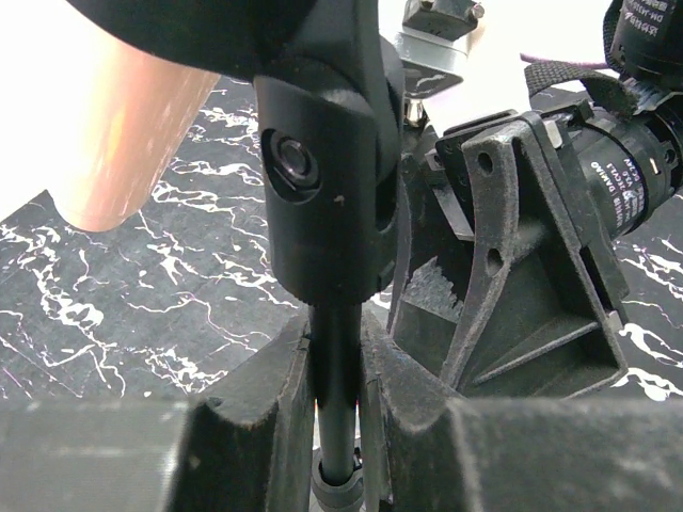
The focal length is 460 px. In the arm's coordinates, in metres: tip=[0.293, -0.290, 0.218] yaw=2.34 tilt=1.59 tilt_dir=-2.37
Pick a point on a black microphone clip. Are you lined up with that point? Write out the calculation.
Black microphone clip: at (327, 171)
Going straight down, the gripper lands at: (355, 488)
Gap right in the image: about 0.002 m
Gap up in the image: about -0.023 m, after correcting for the viewing angle (in raw pixels, the point is above the landing spot)
Image right, in the arm's axes = (cos(yaw), sin(yaw)) = (cos(2.34), sin(2.34)) = (-0.696, 0.718)
Image up, in the arm's axes = (-sin(yaw), cos(yaw)) = (-0.718, -0.696)
Move = gap right * image right + gap up * image up = 0.002 * (-0.696, 0.718) + (-0.023) * (-0.718, -0.696) = (0.015, 0.017) m
Goal = tip + move = (0.293, -0.290) + (0.015, 0.017) = (0.308, -0.273) m
Length of the move = sqrt(0.015^2 + 0.017^2) = 0.023 m
Lined up (within 0.02 m)? 0.023 >= 0.02, so no
